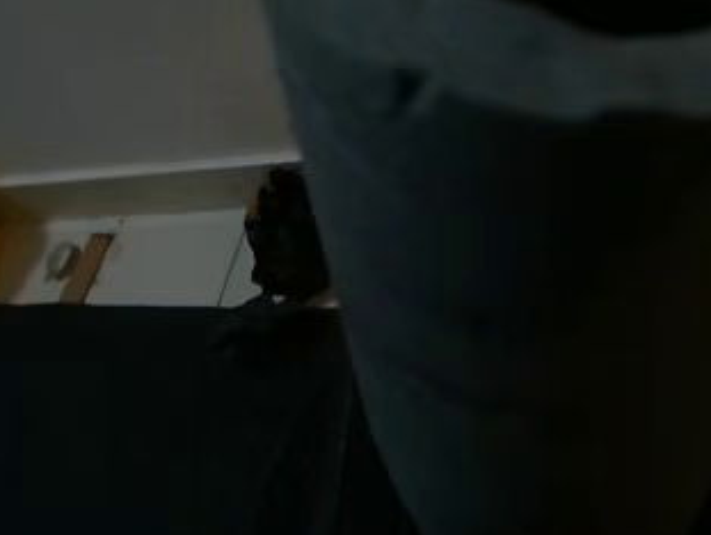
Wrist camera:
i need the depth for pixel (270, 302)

About 91.2cm from the camera.

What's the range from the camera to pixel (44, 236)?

Depth: 116.0cm.

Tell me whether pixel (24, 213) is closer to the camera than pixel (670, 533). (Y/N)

N

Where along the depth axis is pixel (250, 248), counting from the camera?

Around 94.0cm.

